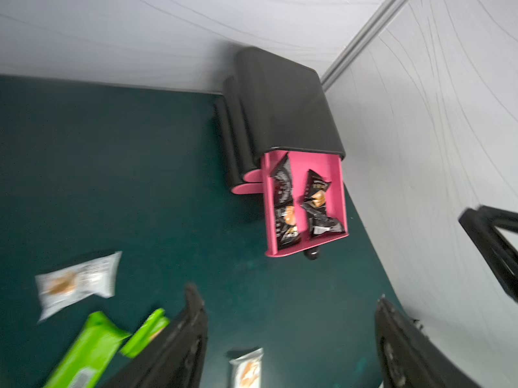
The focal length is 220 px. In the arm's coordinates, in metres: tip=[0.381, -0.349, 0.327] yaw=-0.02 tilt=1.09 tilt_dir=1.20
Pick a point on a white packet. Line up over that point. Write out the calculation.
White packet: pixel (69, 285)
Where the gripper would land: (176, 316)
Gap right in the picture ~ -0.131 m
Gap up in the picture ~ 0.031 m
Picture right, in the arm's axes = (cos(yaw), sin(yaw)) = (cos(-0.02), sin(-0.02)) = (1.000, -0.020)
Picture up, in the arm's axes = (-sin(yaw), cos(yaw)) = (0.020, 1.000)
Move = gap right * picture right + gap up * picture up = -0.131 * (1.000, -0.020) + 0.031 * (0.020, 1.000) = (-0.130, 0.034) m
Target = tip + move = (0.381, -0.349) + (-0.130, 0.034) = (0.251, -0.315) m
Distance to move = sqrt((-0.130)**2 + 0.034**2) = 0.134 m
Already lined up (within 0.02 m)? 0.134 >= 0.02, so no
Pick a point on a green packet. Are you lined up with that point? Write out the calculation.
Green packet: pixel (89, 356)
Where the gripper would land: (176, 316)
Gap right in the picture ~ -0.087 m
Gap up in the picture ~ -0.039 m
Picture right, in the arm's axes = (cos(yaw), sin(yaw)) = (cos(-0.02), sin(-0.02)) = (1.000, -0.020)
Picture up, in the arm's axes = (-sin(yaw), cos(yaw)) = (0.020, 1.000)
Move = gap right * picture right + gap up * picture up = -0.087 * (1.000, -0.020) + (-0.039) * (0.020, 1.000) = (-0.088, -0.037) m
Target = tip + move = (0.381, -0.349) + (-0.088, -0.037) = (0.293, -0.386) m
Distance to move = sqrt((-0.088)**2 + (-0.037)**2) = 0.095 m
Lined up (within 0.02 m)? 0.095 >= 0.02, so no
